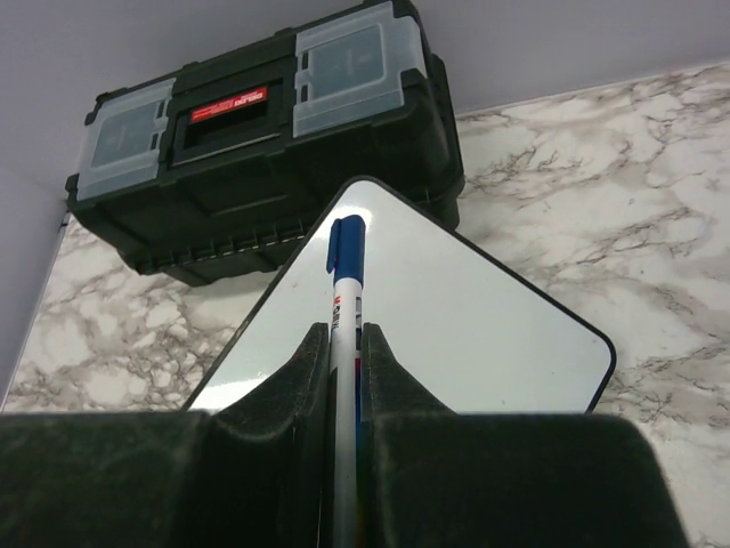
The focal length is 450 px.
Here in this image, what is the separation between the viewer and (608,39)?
0.512 m

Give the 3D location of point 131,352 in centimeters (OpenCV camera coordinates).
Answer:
(-33.6, 10.8, 63.2)

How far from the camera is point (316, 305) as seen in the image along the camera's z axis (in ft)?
1.262

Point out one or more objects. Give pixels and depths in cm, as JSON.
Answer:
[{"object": "blue cap", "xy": [348, 239], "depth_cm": 17.4}, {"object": "black plastic toolbox", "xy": [264, 150], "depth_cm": 40.8}, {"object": "marker", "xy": [345, 275], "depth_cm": 16.0}, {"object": "red label", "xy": [229, 109], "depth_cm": 44.8}]

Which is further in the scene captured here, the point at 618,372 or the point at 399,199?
the point at 618,372

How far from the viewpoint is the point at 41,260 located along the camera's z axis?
2.644ft

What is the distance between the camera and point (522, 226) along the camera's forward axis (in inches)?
20.46

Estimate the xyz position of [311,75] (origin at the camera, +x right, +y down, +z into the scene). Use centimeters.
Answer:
(-5.4, -19.2, 42.7)

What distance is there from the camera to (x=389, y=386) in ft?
0.299

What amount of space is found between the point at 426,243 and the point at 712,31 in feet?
1.438

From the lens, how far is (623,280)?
0.461 metres

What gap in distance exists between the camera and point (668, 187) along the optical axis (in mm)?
483

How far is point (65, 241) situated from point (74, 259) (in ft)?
0.184

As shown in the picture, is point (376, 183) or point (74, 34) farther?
point (74, 34)

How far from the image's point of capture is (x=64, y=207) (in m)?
0.864

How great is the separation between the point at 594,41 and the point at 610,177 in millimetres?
161

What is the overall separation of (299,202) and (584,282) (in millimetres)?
310

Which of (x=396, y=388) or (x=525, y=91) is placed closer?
(x=396, y=388)
